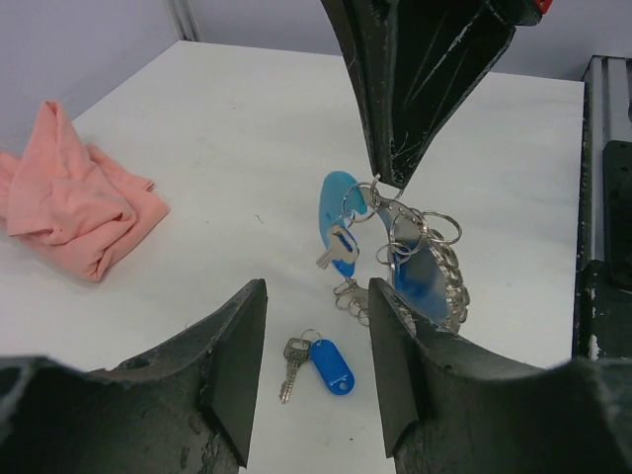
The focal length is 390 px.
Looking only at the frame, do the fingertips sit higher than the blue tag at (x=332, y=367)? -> yes
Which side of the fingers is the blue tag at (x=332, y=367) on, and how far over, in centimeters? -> right 1.1 centimeters
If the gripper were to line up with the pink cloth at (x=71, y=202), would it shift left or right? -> left
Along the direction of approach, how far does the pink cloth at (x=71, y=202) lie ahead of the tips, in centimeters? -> 18.7 centimeters
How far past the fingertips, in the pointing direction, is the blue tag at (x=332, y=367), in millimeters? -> 31 millimeters
